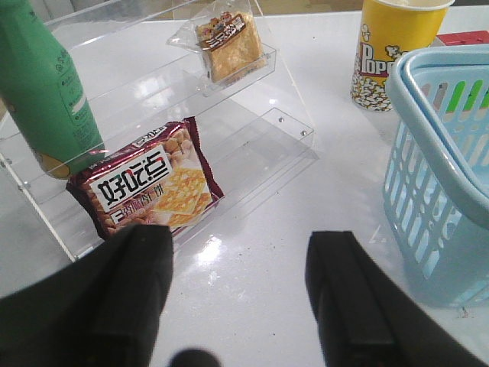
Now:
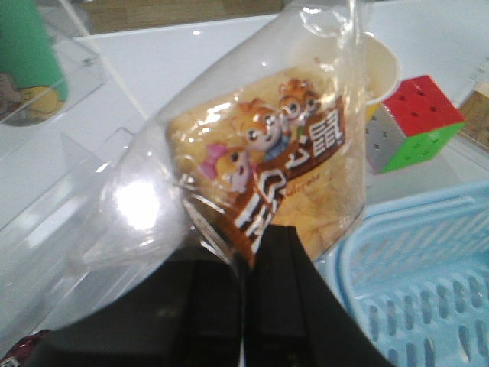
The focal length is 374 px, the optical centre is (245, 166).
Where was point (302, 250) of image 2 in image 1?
on the gripper
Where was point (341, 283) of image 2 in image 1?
[401, 75]
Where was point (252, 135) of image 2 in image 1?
out of view
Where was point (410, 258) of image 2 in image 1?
[465, 133]
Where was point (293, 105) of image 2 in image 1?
out of view
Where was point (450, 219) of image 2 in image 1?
out of view
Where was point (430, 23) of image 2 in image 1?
out of view
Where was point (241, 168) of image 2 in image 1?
out of view
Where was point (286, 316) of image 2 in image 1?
on the gripper
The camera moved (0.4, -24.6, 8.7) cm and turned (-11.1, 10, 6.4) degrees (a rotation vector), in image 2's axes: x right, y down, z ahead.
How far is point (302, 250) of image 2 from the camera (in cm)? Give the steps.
Match in image 1: it moves with the camera, so can't triangulate
Estimated depth: about 10.1 cm
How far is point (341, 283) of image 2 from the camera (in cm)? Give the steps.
Match in image 1: (401, 75)
Lens distortion: small
With the camera's turn undone = (401, 75) rotated by (11.1, -10, -6.4) degrees = (322, -13)
Parallax in y = -13 - 283 = -296 px
Pixels from centre = -13 - 166 = -179 px
Depth = (focal length * move down - pixels from centre * move ahead) / parallax = (374 * (-24.6) - (-179) * 8.7) / (-296) = (-9200.4 - (-1557.3)) / (-296) = -7643.1 / (-296) = 25.8 cm
